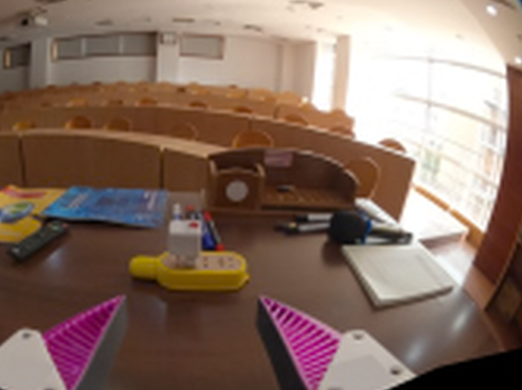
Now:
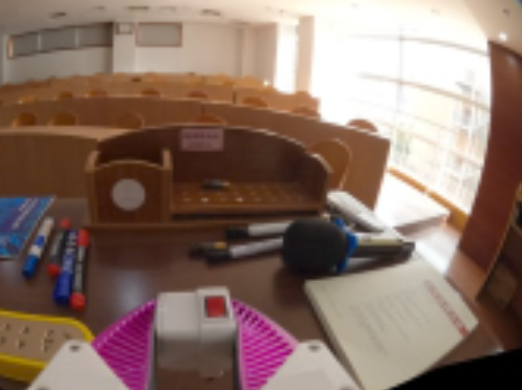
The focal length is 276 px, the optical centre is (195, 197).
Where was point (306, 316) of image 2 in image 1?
[343, 261]
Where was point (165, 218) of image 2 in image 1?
[256, 208]
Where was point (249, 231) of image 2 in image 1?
[308, 217]
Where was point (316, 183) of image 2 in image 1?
[348, 192]
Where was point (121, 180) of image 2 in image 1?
[233, 182]
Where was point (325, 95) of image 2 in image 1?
[360, 114]
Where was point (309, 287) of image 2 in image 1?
[344, 249]
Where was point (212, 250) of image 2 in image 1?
[288, 226]
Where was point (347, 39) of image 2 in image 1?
[381, 58]
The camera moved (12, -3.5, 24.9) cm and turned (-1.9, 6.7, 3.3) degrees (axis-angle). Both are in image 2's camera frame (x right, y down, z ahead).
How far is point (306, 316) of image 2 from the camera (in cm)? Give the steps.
In image 1: (343, 261)
Lens distortion: too large to triangulate
Estimated depth ≈ 26.9 cm
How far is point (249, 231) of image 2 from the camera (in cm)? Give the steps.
In image 1: (308, 217)
Lens distortion: too large to triangulate
Estimated depth ≈ 41.3 cm
